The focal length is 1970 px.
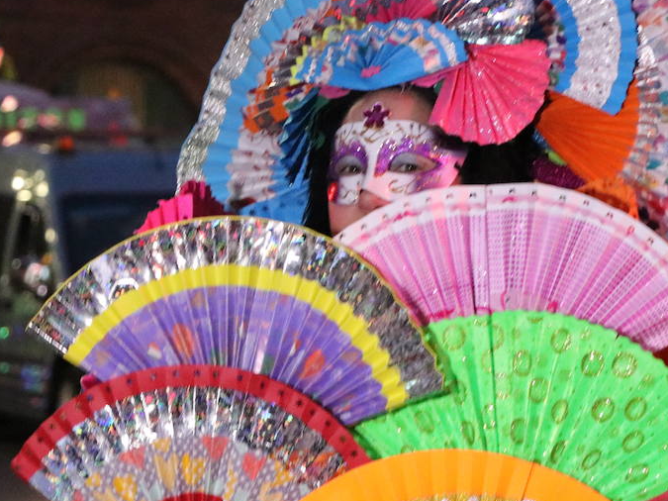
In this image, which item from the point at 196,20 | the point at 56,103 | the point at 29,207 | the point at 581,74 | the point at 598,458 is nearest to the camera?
the point at 598,458

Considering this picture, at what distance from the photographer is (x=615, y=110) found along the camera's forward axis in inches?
113

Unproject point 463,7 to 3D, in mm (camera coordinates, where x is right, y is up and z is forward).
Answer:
(190, 357, 2889)

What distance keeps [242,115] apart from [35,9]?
83.7ft

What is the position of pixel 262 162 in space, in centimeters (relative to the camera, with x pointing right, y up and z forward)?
(-11, 14, 312)

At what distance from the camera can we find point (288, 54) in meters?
3.02

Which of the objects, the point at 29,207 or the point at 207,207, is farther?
the point at 29,207

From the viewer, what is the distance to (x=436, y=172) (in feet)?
9.37

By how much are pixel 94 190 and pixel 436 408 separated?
11000 mm

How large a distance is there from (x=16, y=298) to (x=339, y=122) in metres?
10.7

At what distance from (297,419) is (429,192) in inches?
13.5

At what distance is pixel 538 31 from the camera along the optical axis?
291 centimetres

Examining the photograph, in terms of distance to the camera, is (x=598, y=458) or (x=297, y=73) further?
(x=297, y=73)

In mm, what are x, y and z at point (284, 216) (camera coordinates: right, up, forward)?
(-76, 52, 3045)

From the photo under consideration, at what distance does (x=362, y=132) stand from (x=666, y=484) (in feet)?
2.41

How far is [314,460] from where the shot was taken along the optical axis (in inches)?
98.1

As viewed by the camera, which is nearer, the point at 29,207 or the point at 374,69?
the point at 374,69

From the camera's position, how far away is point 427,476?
2397 millimetres

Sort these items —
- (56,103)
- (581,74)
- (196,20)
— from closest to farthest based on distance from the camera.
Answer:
(581,74) < (56,103) < (196,20)

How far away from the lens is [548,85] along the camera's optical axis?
2894mm

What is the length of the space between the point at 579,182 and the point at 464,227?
18.5 inches

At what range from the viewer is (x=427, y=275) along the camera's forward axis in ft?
8.42

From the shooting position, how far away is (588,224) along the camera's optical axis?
2.53 meters
